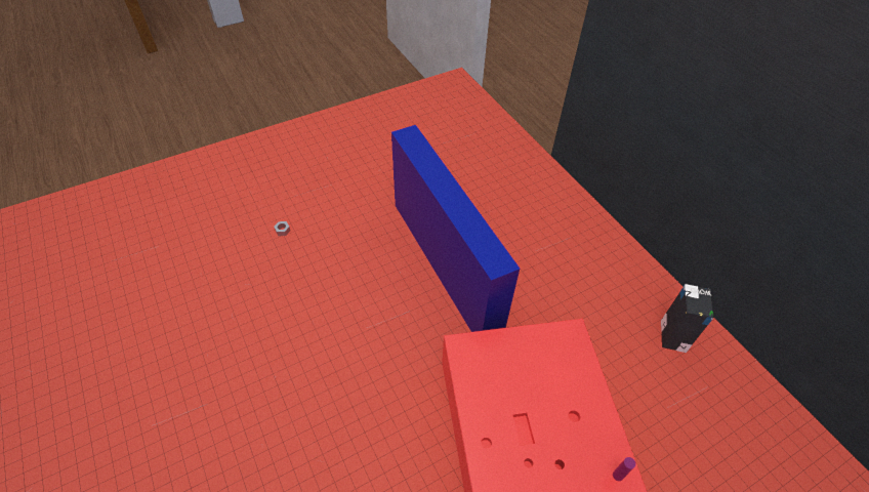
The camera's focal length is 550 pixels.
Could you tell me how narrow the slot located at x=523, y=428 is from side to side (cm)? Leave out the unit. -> 1.0
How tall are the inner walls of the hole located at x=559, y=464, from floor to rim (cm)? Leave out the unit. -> 1.0
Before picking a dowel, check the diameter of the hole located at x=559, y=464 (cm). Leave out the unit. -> 0.6
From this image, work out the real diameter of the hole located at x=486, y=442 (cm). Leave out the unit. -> 0.7
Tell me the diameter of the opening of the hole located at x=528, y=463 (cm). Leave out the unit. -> 0.6
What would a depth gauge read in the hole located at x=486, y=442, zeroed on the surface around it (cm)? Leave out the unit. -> 0.5
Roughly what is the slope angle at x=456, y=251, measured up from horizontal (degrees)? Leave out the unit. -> 90
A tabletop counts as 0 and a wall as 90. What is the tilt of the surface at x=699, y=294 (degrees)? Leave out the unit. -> 0
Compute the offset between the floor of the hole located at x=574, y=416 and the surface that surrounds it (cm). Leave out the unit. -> 0.5
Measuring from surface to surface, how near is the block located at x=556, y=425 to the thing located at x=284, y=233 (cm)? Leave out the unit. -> 20.1
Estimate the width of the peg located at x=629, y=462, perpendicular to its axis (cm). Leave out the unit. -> 0.7
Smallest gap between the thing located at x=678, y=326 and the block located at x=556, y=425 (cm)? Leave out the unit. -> 7.6
